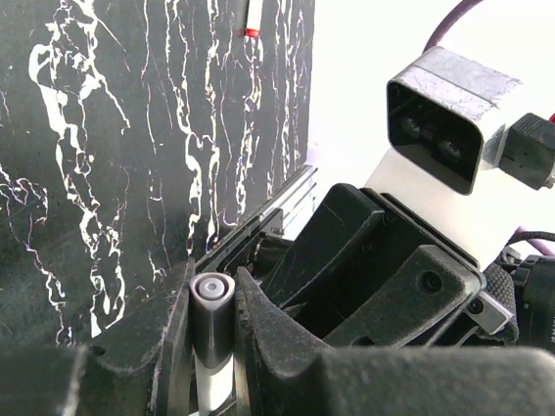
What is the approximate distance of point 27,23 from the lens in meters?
0.203

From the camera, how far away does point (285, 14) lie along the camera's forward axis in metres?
0.546

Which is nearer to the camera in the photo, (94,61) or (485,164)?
(485,164)

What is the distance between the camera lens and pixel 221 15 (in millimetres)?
392

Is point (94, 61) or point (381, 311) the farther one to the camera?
point (94, 61)

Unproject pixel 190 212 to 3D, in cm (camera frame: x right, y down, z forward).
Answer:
(-8.3, 0.5, 39.6)

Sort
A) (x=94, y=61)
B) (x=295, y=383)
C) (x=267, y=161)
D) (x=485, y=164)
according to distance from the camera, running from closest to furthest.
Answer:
(x=295, y=383) → (x=485, y=164) → (x=94, y=61) → (x=267, y=161)

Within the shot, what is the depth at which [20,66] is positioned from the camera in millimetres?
202

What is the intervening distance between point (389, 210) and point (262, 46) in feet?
1.224

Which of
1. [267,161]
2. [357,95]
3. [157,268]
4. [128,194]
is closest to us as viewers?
[128,194]

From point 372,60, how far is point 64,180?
57.8 centimetres

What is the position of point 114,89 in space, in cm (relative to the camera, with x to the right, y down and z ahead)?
(-10.9, -7.9, 27.2)

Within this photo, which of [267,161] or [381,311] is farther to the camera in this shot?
[267,161]

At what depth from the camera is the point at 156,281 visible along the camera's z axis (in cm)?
35.6

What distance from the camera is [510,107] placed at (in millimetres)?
145

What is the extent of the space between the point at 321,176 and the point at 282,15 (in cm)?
34.1

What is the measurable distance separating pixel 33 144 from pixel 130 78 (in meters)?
0.093

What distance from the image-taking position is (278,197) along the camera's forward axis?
2.085ft

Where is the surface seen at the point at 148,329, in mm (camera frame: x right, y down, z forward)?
(-27, 25, 85)

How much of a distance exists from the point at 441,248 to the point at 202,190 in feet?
0.923

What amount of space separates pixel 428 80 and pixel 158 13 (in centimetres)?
22.6

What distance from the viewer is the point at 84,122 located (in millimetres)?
250

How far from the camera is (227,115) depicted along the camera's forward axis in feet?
1.435
